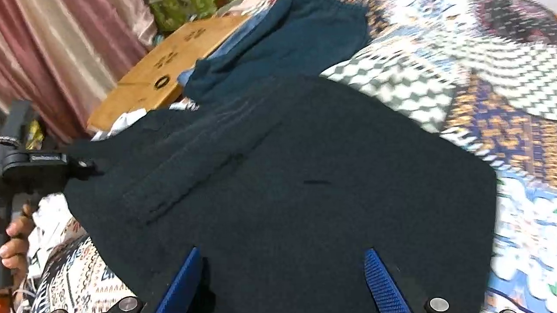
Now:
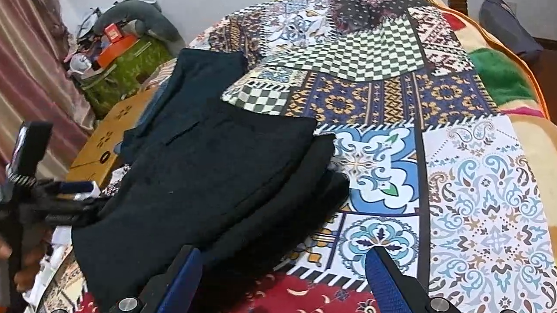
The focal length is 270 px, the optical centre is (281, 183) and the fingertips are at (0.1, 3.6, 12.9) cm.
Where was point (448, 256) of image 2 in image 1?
out of view
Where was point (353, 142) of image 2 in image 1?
[523, 198]
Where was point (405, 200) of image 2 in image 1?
out of view
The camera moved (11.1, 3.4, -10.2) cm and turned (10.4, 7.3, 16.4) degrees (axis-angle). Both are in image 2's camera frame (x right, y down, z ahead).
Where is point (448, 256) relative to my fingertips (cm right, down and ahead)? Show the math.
Match in image 1: out of view, so can't triangulate
Depth: about 15.5 cm
Right of the camera: about 11.5 cm
Down from the camera: about 5.1 cm
Offset = (right, down, depth) - fingertips = (11.5, 5.1, 15.5) - (0.1, 3.6, 12.9) = (11.4, 1.5, 2.6) cm
Between the fingers? no
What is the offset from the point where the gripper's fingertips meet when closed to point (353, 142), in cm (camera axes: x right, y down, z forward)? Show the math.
Match in image 1: (523, 198)
Lens distortion: too large to triangulate
Depth: about 29.2 cm
Right of the camera: about 8.0 cm
Down from the camera: about -4.6 cm
Offset = (right, down, depth) - fingertips = (8.0, -4.6, 29.2) - (0.1, 3.6, 12.9) = (7.9, -8.2, 16.3) cm
Between the fingers? no
